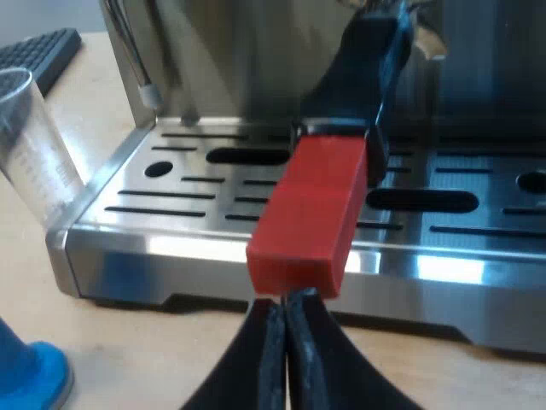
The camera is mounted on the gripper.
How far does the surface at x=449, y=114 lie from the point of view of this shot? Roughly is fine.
32 centimeters
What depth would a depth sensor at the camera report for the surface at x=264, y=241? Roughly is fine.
12 centimeters
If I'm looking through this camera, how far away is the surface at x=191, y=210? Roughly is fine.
30 centimeters
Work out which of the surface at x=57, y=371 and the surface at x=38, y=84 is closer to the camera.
The surface at x=57, y=371
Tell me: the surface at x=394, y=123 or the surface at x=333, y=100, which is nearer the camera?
The surface at x=333, y=100
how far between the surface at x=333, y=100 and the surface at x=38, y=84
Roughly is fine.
54 centimeters
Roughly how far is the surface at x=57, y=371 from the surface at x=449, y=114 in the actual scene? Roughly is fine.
27 centimeters
